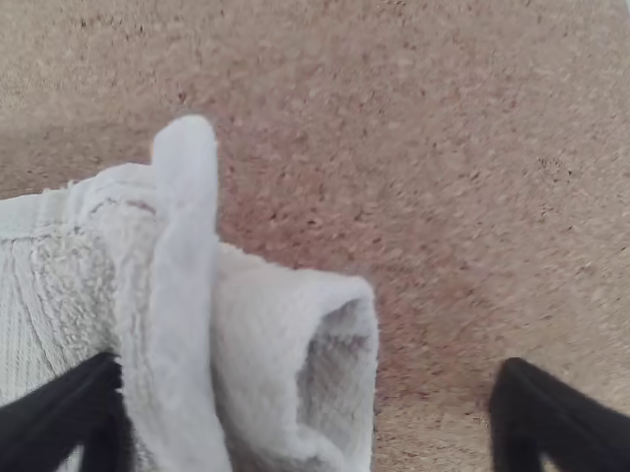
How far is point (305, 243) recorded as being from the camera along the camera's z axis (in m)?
0.105

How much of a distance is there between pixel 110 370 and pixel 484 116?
0.086 metres

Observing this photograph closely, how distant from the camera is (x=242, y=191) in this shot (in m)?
0.106

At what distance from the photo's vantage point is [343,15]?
0.344 feet

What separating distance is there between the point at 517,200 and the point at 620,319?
36 mm

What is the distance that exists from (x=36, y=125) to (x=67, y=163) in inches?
0.57

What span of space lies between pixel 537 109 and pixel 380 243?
0.141 ft

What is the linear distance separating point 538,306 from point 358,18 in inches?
2.71

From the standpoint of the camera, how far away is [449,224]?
10.3 centimetres

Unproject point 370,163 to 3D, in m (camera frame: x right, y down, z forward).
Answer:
(0.011, -0.014, 0.104)

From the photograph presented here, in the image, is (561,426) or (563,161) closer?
(561,426)

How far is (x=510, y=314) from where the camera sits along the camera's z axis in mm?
102

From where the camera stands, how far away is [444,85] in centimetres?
10.3

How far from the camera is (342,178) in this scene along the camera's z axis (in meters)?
0.105

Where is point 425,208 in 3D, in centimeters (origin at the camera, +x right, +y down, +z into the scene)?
(2.1, -0.5, 10.3)

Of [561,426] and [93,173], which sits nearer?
[561,426]

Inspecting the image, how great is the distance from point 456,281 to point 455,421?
29 mm

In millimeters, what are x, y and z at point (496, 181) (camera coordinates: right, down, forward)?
(35, -11, 102)

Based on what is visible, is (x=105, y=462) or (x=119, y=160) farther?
(x=119, y=160)

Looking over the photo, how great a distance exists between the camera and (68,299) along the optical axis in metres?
0.102

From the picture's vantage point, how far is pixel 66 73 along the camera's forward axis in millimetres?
111
